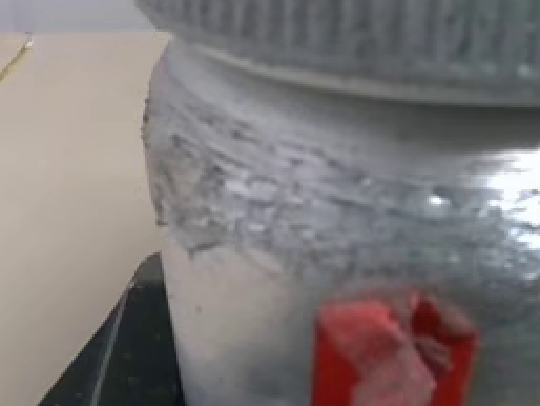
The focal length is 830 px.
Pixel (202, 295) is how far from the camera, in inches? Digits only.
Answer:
2.3
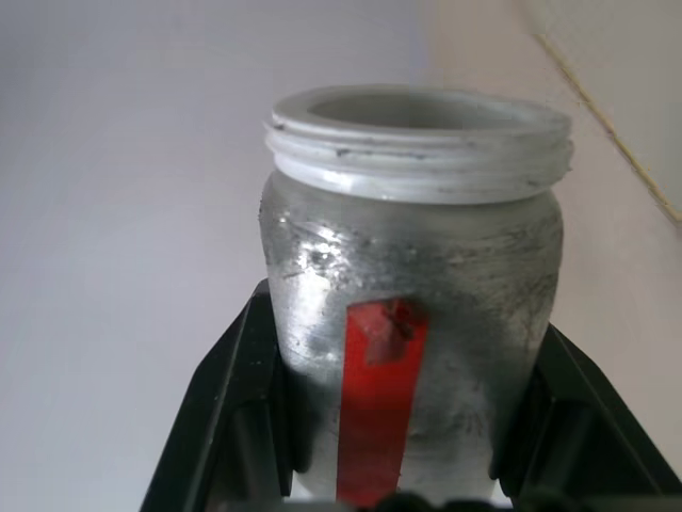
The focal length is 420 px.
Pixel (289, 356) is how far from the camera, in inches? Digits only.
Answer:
2.5
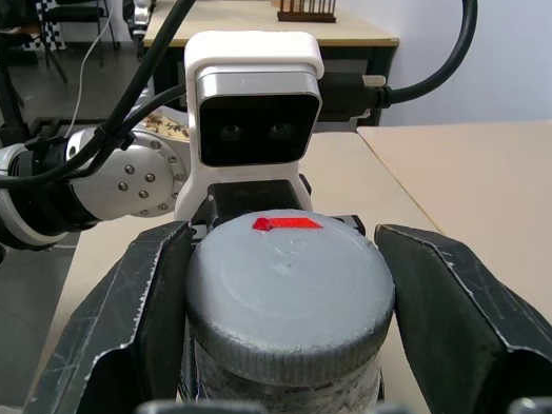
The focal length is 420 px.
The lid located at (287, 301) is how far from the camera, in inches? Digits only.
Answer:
3.3
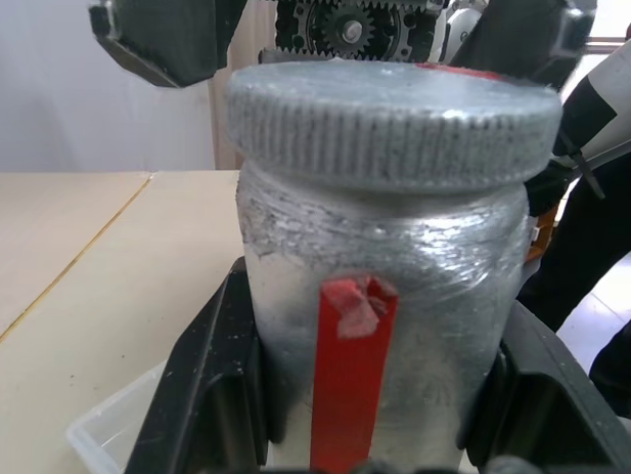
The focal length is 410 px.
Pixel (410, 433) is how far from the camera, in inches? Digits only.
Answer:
2.5
